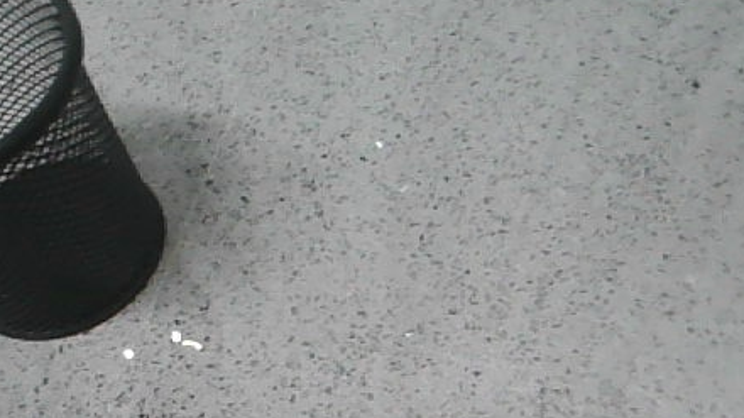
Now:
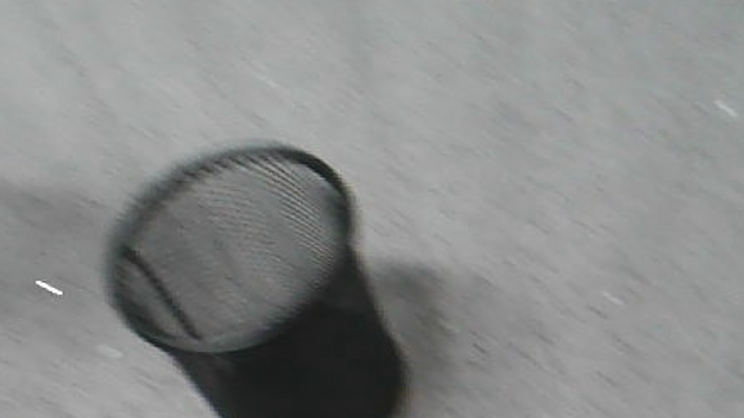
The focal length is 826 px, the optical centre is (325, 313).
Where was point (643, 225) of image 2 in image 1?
[414, 72]
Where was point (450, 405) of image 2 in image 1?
[211, 258]
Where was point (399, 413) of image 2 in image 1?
[156, 268]
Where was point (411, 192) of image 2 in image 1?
[177, 34]
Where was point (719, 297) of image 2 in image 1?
[482, 142]
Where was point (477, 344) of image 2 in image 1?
[242, 194]
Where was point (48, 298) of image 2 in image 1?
out of view
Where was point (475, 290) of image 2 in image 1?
[242, 138]
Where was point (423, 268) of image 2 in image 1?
[187, 116]
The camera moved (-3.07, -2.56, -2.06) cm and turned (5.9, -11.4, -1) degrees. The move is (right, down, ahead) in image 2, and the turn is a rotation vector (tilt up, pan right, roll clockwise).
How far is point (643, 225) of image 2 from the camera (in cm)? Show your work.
Match in image 1: (414, 72)
Lens distortion: small
With the camera's turn undone = (414, 72) rotated by (-5.9, 11.4, 1) degrees = (586, 157)
Shift in y = 157 - 225 = -68 px
Pixels from centre = 157 - 313 = -156 px
Depth = (focal length · move down - pixels from centre · move ahead) / shift = (826 · (-2.56) - (-156) · (-2.06)) / (-68) = (-2114.56 - 321.36) / (-68) = -2435.92 / (-68) = 35.8 cm
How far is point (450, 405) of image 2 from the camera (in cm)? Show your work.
Match in image 1: (211, 258)
Lens distortion: small
With the camera's turn undone = (211, 258) rotated by (-5.9, 11.4, 1) degrees = (377, 343)
Shift in x = 377 - 450 = -73 px
Pixels from centre = 377 - 325 = 52 px
Depth = (focal length · move right - pixels from centre · move ahead) / shift = (826 · (-3.07) - 52 · (-2.06)) / (-73) = (-2535.82 - (-107.12)) / (-73) = -2428.7 / (-73) = 33.3 cm
